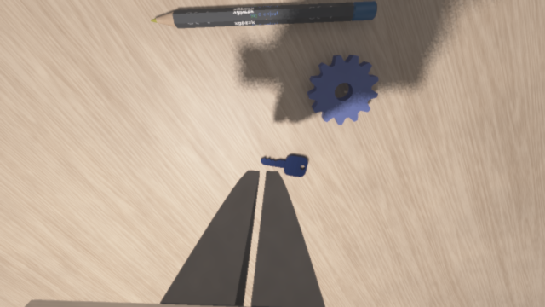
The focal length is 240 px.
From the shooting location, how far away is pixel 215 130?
0.18m

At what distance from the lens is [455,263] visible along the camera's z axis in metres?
0.24

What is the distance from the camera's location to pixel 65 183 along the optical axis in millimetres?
209

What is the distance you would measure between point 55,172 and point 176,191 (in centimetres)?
10.4

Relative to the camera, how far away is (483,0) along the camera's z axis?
0.14 meters

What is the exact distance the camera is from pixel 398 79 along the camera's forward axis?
6.52 inches

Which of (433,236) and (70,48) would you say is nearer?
(70,48)

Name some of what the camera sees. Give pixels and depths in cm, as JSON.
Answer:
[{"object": "key", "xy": [289, 165], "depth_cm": 19.2}, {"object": "pencil", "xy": [270, 14], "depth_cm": 14.2}, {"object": "gear", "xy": [354, 92], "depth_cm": 16.0}]

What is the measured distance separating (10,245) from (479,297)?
504 millimetres

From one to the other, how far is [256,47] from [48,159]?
0.649 feet

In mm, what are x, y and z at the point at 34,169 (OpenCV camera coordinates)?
(-205, 14, 204)

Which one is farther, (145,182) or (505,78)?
(145,182)

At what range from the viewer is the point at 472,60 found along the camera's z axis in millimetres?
159

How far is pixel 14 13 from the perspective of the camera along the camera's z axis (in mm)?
153

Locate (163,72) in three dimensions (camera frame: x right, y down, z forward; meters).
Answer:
(-0.077, -0.057, 0.167)

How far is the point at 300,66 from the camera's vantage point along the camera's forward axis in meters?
0.16

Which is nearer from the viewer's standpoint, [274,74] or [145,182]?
[274,74]

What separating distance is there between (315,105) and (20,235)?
1.033ft
